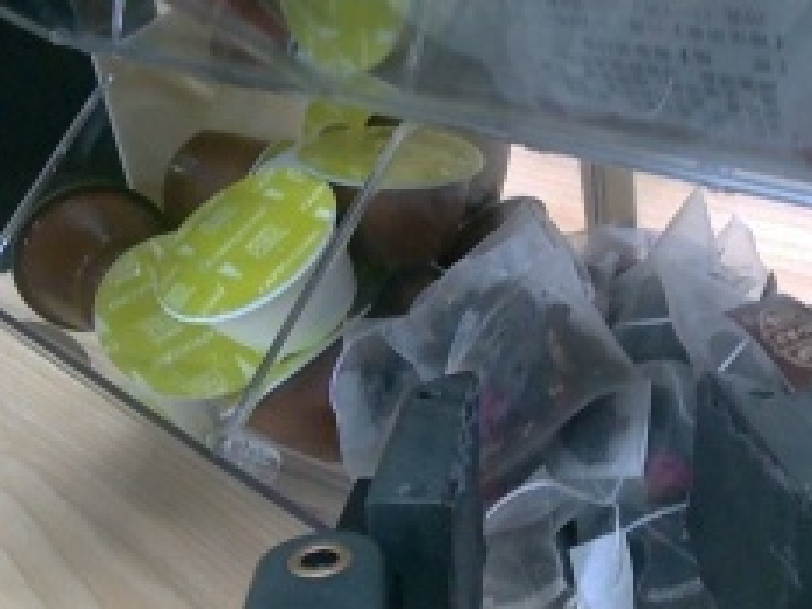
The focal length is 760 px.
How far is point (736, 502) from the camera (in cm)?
9.0
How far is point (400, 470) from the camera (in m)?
0.079
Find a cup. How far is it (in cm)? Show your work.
Position in the image: (96, 218)
Endpoints: (32, 310), (120, 188)
Span in pixels = sqrt((120 - 32)**2 + (310 - 188)**2) = 150 px
True span ~ 4.8 cm
Depth = focal length * true span / span in pixels = 760 * 4.8 / 150 = 24.3 cm
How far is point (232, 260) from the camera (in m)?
0.195
